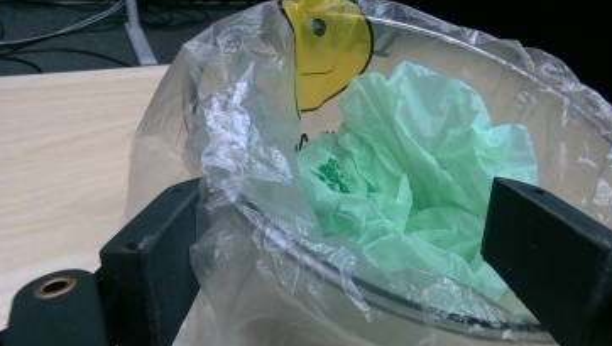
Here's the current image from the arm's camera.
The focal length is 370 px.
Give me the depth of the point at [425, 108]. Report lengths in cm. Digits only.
17.0
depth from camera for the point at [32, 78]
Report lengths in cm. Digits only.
36.9
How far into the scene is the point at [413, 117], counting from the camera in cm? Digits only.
17.1
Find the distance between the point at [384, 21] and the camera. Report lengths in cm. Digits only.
17.9
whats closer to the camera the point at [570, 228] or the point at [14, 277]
point at [570, 228]
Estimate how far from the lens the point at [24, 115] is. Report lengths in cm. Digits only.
33.1
